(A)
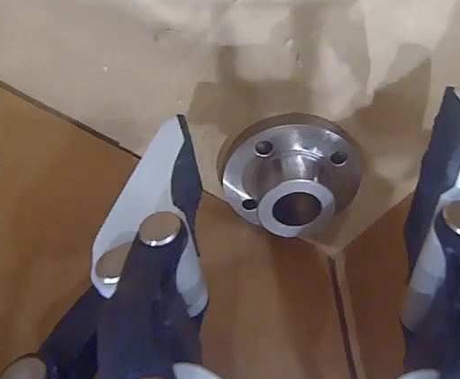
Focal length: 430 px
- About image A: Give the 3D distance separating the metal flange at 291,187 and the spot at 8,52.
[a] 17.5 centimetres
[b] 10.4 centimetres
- [b]
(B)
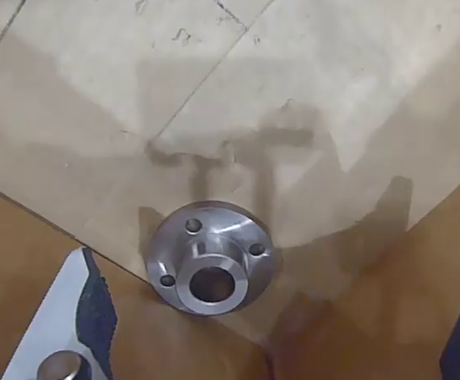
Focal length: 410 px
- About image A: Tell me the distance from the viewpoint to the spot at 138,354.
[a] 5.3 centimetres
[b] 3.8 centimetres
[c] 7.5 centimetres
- [c]
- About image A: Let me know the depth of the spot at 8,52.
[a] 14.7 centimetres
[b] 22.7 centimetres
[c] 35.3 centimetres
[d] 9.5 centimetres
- [a]
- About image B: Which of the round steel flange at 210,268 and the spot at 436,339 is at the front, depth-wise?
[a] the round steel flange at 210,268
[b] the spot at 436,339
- [b]
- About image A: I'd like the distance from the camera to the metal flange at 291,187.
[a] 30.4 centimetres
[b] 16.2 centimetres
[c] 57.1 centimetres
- [b]
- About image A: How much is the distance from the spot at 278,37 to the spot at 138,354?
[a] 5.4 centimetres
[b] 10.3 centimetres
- [b]
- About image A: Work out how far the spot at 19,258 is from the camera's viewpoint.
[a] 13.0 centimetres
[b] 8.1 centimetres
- [a]
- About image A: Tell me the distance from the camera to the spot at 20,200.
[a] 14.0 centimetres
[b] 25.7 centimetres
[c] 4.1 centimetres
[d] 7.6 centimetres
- [a]
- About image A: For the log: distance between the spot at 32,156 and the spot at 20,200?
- 1.7 centimetres
